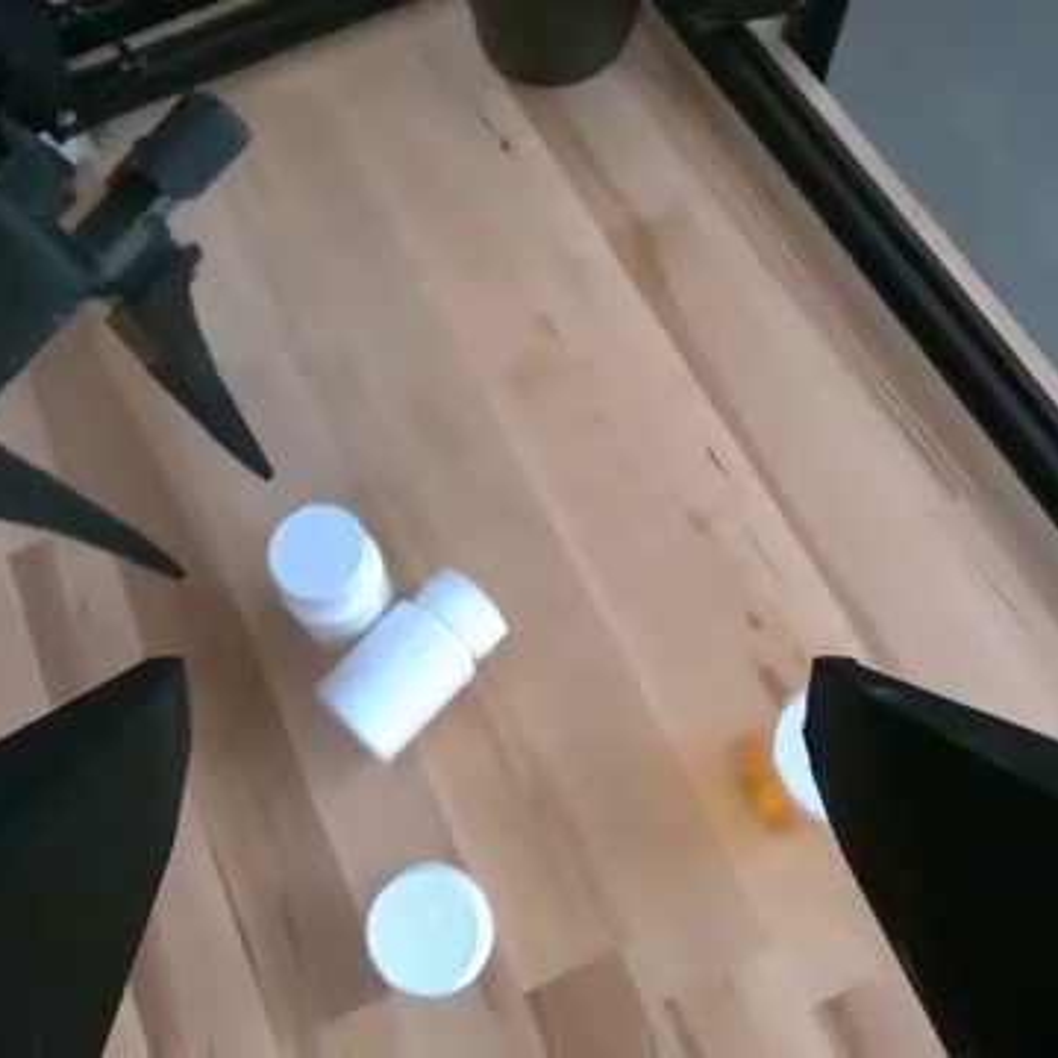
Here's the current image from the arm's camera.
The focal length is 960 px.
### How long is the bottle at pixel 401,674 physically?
6.9 centimeters

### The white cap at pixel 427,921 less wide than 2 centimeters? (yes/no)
No

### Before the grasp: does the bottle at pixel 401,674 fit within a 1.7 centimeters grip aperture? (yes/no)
No

